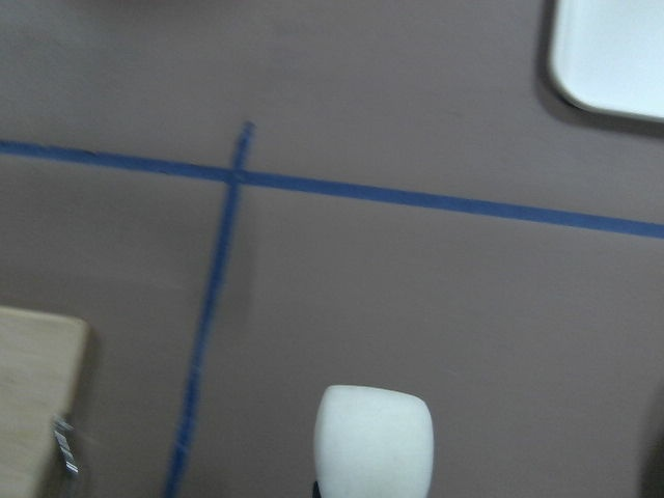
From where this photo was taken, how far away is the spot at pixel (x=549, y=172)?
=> 32.8 centimeters.
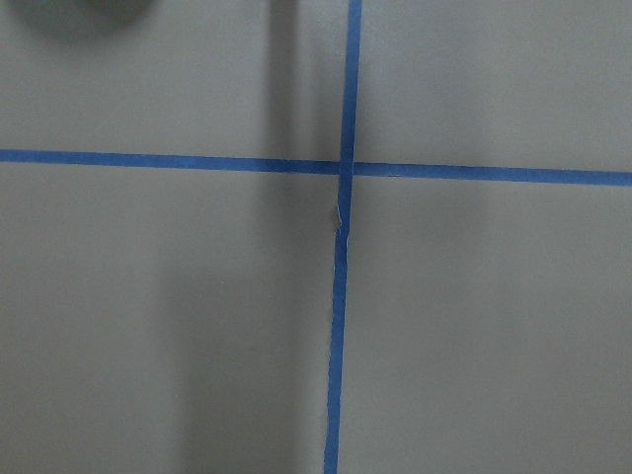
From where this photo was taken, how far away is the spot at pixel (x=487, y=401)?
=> 32.9 centimeters.
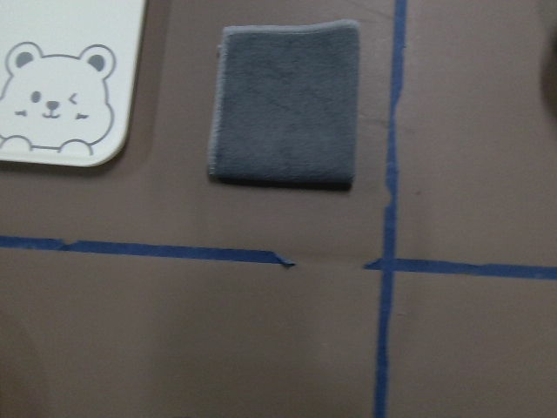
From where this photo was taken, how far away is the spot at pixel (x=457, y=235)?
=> 31.5 centimeters.
